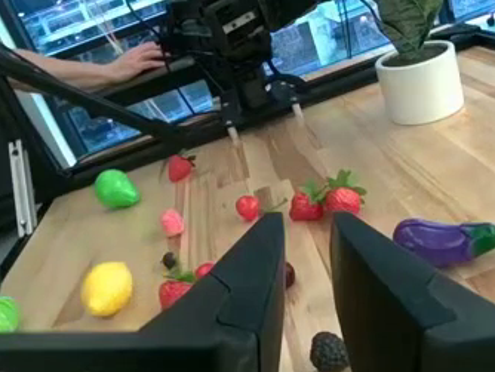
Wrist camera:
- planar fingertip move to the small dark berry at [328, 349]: right 1.0 inches; down 6.5 inches
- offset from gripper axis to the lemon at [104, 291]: left 6.0 inches; down 8.1 inches
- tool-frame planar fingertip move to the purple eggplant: right 4.4 inches; down 4.8 inches
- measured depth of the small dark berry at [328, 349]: 11.8 inches
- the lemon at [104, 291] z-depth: 16.4 inches
